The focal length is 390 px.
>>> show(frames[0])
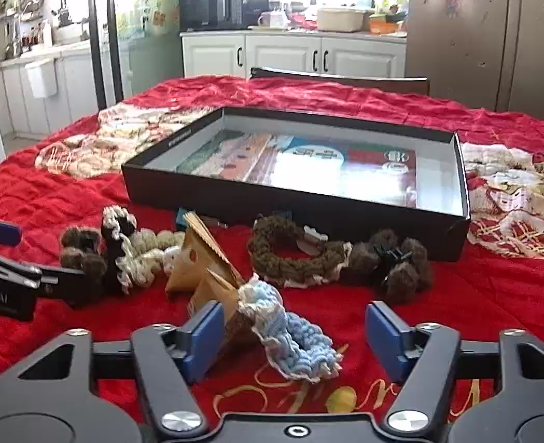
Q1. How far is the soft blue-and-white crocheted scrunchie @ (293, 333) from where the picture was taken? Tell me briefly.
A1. Around 0.195 metres.

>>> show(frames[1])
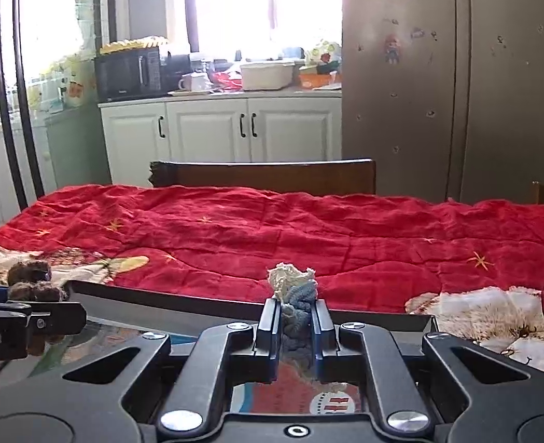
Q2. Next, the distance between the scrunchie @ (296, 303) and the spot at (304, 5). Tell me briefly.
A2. Around 2.177 metres.

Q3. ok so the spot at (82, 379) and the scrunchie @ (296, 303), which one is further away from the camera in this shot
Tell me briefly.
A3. the scrunchie @ (296, 303)

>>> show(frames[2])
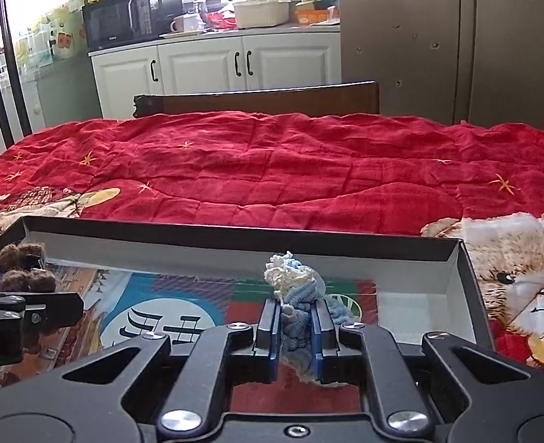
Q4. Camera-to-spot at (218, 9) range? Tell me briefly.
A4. Maybe 1.845 metres.

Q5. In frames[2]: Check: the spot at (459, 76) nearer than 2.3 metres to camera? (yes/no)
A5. yes

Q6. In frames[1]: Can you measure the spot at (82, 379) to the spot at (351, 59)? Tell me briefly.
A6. It comes to 1.321 metres.

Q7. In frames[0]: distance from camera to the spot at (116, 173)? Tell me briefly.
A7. About 0.447 metres.

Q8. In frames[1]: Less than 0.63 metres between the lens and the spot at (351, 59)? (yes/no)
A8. no

